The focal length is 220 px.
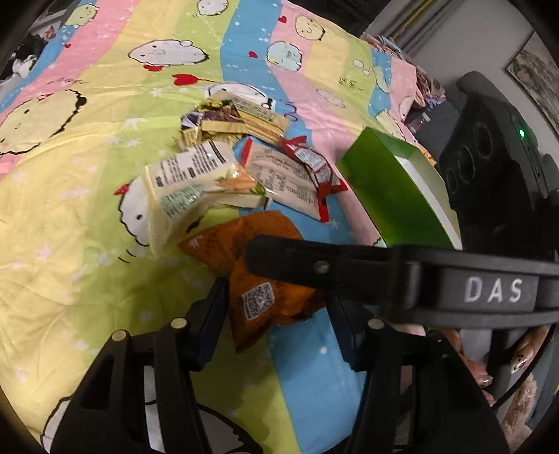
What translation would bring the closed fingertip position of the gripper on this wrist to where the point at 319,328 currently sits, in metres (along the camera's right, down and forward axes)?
(0.028, 0.036, 0.008)

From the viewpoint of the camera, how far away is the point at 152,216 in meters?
0.114

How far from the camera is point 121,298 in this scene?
95 mm

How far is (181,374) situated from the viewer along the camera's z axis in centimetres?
4.9

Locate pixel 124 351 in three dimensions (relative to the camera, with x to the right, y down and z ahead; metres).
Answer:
(-0.056, 0.044, 0.052)

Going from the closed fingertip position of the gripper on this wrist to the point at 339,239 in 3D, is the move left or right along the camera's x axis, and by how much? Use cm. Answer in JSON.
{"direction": "right", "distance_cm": 5.6}

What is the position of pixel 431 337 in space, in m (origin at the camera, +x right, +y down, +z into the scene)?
(0.060, 0.043, 0.061)

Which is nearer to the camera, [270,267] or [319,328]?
[270,267]

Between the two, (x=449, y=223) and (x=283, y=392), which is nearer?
(x=283, y=392)

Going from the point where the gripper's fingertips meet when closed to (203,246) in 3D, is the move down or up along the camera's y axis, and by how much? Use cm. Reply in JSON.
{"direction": "up", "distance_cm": 2.5}

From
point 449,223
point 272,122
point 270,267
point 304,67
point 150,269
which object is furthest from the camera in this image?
point 304,67

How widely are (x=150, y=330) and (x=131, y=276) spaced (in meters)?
0.034

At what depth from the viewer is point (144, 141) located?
156 mm

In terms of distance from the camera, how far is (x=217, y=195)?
0.441 ft

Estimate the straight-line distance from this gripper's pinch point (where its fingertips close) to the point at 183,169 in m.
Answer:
0.099

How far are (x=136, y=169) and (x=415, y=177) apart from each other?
16.81 inches

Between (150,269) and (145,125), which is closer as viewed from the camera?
(150,269)

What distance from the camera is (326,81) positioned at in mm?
495

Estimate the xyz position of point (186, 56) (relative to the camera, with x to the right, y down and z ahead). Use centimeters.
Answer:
(-17.3, -31.9, 27.3)

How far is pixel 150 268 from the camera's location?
11.3cm

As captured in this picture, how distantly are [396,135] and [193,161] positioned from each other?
72.3 centimetres

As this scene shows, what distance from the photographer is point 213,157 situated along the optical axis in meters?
0.143

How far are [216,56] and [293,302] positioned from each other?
0.463 m

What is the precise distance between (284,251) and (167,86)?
27.2 cm

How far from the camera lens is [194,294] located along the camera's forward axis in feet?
0.390

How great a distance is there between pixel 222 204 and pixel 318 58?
0.565m

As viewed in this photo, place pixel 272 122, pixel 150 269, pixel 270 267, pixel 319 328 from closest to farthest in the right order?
pixel 270 267, pixel 150 269, pixel 319 328, pixel 272 122
